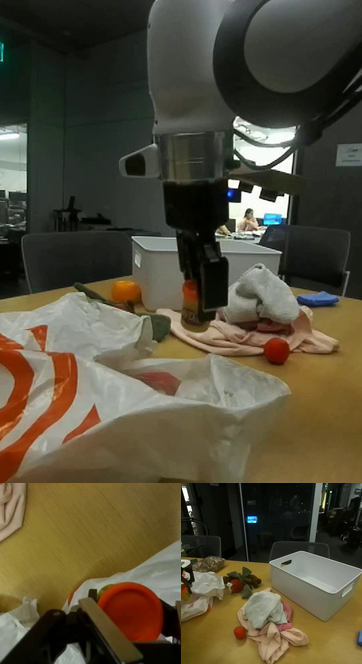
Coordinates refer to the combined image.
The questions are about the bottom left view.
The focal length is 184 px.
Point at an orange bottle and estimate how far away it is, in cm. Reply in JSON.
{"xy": [132, 611], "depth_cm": 12.8}
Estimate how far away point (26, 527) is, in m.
0.314
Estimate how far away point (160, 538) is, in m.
0.281
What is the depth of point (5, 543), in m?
0.324
